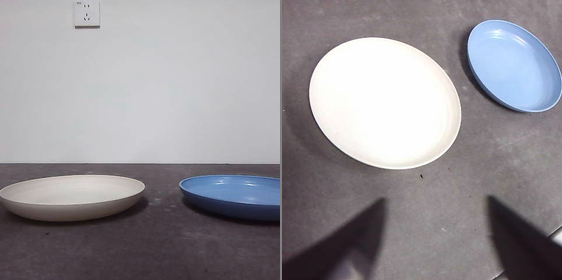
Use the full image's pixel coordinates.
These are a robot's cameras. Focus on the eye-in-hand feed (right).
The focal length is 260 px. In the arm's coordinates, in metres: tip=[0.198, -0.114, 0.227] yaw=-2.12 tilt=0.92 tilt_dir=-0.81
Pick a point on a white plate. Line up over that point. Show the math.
White plate: pixel (385, 101)
Where the gripper would land: (379, 255)
Error right in the picture ≈ -0.014 m, ignoring height (the point only appears right of the landing spot because of the viewpoint)
Error up in the picture ≈ 0.198 m
Picture right, in the arm's axes = (cos(yaw), sin(yaw)) = (cos(-2.12), sin(-2.12)) = (-0.522, -0.853)
Picture up, in the arm's axes = (-sin(yaw), cos(yaw)) = (0.853, -0.522)
Move = error right × picture right + error up × picture up = -0.014 × (-0.522, -0.853) + 0.198 × (0.853, -0.522) = (0.176, -0.091) m
Goal = tip + move = (0.198, -0.114) + (0.176, -0.091) = (0.374, -0.205) m
Distance to move = √(0.176² + (-0.091)²) = 0.198 m
Lined up before the move (within 0.02 m)? 0.198 ≥ 0.02, so no
